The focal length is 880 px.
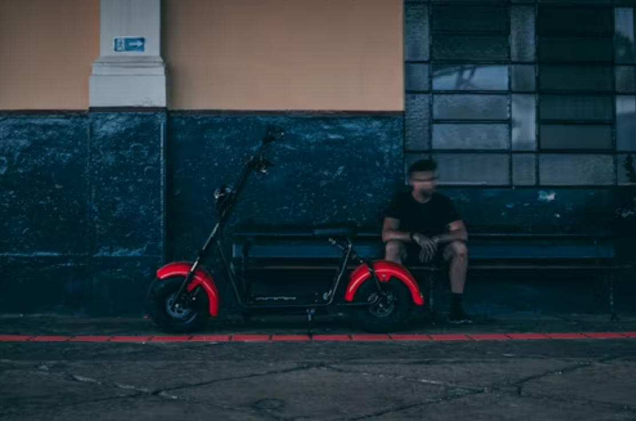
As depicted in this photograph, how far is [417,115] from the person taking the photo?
29.0 ft

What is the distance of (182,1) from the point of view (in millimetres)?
8547

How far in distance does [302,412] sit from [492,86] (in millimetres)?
5430

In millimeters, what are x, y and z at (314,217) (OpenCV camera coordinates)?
(-36, 69, 8547)

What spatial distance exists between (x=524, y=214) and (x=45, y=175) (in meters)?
4.68

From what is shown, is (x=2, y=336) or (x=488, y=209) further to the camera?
(x=488, y=209)

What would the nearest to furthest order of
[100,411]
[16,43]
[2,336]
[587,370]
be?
[100,411] < [587,370] < [2,336] < [16,43]

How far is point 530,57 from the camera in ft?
29.2

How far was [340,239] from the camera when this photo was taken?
745 centimetres

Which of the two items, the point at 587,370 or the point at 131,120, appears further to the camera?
the point at 131,120

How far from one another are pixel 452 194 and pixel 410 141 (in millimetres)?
679

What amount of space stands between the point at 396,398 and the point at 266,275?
3.68 metres

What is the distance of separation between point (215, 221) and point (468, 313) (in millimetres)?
2603

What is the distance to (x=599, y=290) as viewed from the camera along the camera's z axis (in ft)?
28.3

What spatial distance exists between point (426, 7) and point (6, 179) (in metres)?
4.44

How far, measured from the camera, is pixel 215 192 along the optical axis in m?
7.43

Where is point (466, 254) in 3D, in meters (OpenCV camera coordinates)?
(1.34, 0.40, 7.93)

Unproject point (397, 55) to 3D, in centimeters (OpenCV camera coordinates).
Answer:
(78, -151, 861)

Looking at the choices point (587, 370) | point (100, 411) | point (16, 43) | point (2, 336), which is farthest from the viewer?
point (16, 43)

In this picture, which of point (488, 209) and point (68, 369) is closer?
point (68, 369)

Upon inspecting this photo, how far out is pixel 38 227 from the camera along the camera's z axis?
27.4 feet

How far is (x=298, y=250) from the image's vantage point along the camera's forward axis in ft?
26.6

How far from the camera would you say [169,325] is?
23.7 feet
